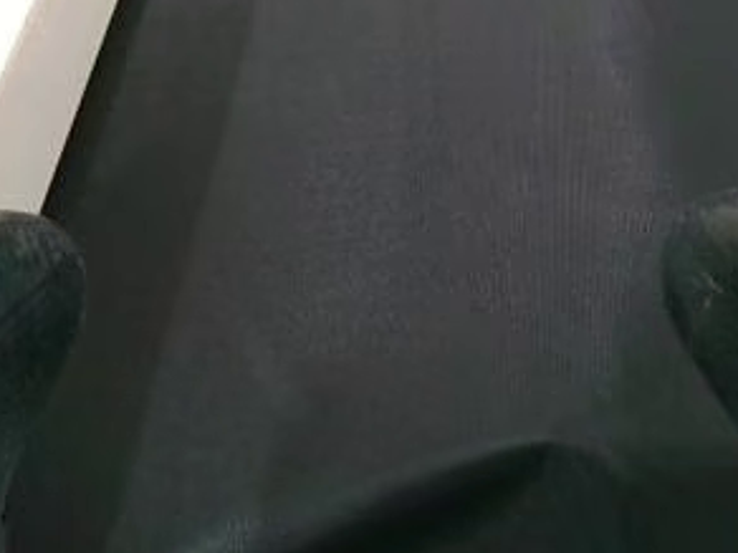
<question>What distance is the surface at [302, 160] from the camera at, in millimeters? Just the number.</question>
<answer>189</answer>
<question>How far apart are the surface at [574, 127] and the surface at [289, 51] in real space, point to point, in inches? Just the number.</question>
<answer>2.4</answer>
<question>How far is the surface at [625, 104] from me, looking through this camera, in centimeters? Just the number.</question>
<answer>19.8</answer>
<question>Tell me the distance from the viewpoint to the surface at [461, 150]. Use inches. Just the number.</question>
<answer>7.5</answer>
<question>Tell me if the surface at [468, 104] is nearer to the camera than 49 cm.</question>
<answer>yes</answer>
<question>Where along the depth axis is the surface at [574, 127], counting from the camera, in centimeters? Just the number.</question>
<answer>19.4</answer>
